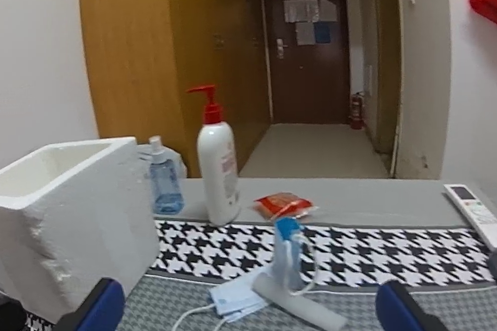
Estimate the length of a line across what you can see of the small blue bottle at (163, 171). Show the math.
Real size: about 12.9 cm
Opposite edges: (159, 136), (169, 214)
Size in the image = sqrt((169 - 159)^2 + (214 - 136)^2) = 79 px
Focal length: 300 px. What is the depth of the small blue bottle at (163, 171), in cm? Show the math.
Distance = focal length * real size / size in the image = 300 * 12.9 / 79 = 49.0 cm
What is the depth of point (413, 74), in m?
1.497
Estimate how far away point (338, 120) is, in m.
3.736
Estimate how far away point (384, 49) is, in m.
2.264
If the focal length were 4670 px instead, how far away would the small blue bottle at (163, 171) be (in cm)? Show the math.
Distance = focal length * real size / size in the image = 4670 * 12.9 / 79 = 762.6 cm
